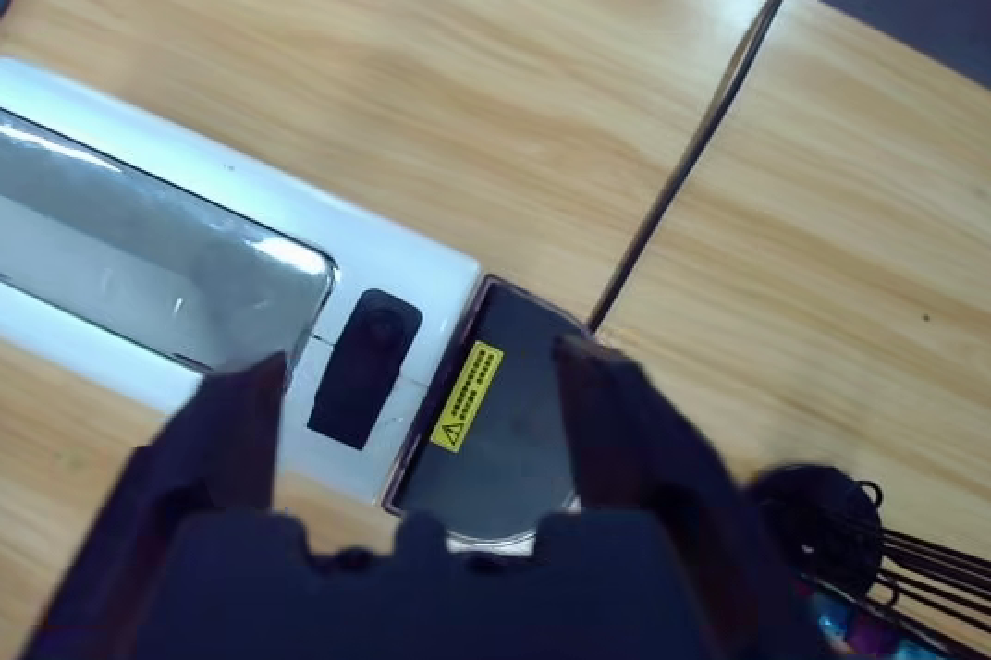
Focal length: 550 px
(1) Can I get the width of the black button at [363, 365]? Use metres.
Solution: I'd estimate 0.021 m.
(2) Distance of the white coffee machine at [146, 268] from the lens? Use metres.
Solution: Looks like 0.169 m.
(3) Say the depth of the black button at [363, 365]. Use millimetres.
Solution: It's roughly 167 mm from the lens.
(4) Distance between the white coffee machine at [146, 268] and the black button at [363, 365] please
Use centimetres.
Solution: Somewhere around 7.3 cm.
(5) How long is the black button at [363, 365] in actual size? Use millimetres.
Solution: It's 48 mm long.
